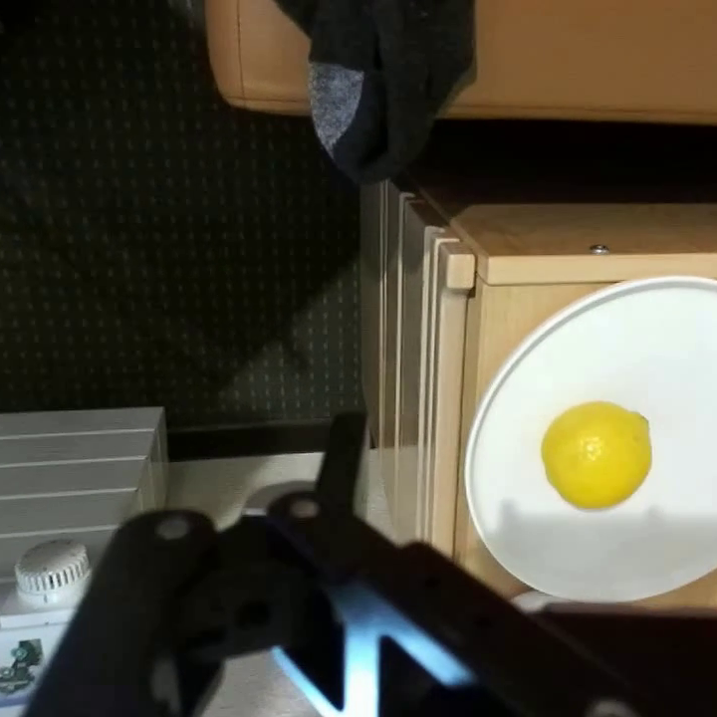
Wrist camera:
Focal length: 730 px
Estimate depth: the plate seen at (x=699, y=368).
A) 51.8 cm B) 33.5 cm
A
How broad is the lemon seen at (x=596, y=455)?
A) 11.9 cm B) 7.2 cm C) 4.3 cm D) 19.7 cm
B
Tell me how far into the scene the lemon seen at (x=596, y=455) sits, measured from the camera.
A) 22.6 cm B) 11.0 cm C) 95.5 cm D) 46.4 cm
D
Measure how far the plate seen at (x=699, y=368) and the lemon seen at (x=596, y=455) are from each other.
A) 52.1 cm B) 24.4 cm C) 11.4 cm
C
